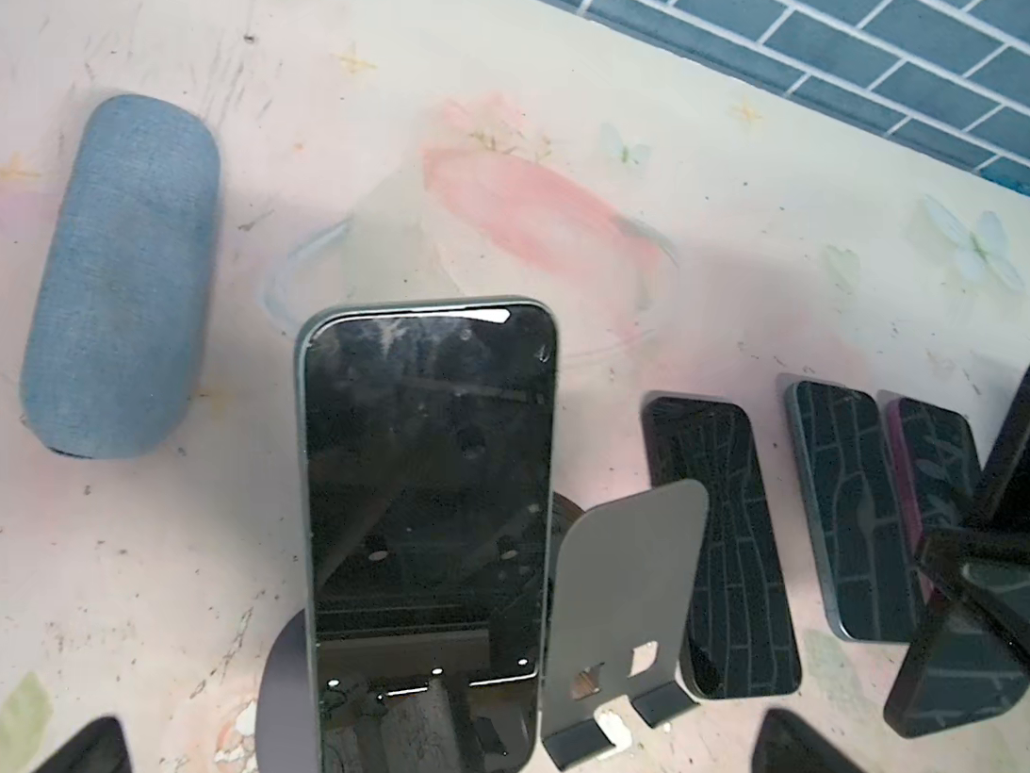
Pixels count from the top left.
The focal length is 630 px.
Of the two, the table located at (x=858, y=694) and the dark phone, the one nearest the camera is the dark phone.
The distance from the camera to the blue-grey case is 259mm.
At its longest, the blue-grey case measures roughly 159mm.
